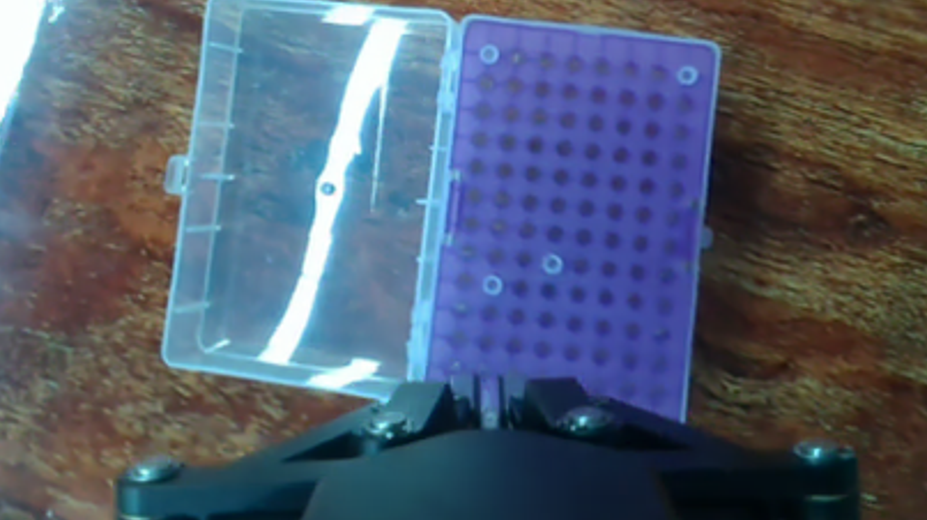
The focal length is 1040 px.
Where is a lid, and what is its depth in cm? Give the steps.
Pixel: (302, 178)
Endpoints: (286, 383), (324, 3)
Size in pixels = √((324 - 286)² + (383 - 3)²) = 382 px
Physical size ≈ 13.3 cm
Distance = focal length × physical size / size in pixels = 1040 × 13.3 / 382 = 36.2 cm
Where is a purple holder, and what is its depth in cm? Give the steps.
Pixel: (583, 125)
Endpoints: (450, 203), (703, 230)
Size in pixels = √((703 - 450)² + (230 - 203)²) = 254 px
Physical size ≈ 7.9 cm
Distance = focal length × physical size / size in pixels = 1040 × 7.9 / 254 = 32.3 cm
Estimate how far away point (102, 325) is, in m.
0.368
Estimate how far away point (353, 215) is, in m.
0.368
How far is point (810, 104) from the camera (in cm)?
37.0
